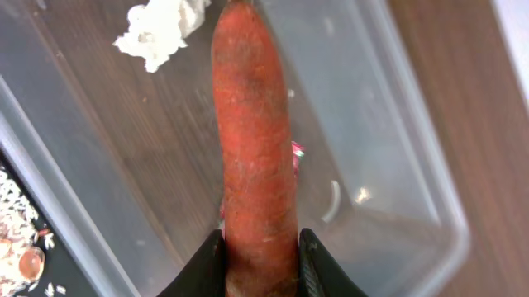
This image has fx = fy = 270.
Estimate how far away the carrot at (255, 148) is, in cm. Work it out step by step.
True span ~ 2.2 cm
Edges: (222, 150), (290, 146)
Apparent span = sqrt((290 - 222)**2 + (150 - 146)**2) = 68 px
Distance = focal length * true span / apparent span = 270 * 2.2 / 68 = 8.7 cm
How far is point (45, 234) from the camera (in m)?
0.177
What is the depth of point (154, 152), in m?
0.205
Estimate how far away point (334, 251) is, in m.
0.257
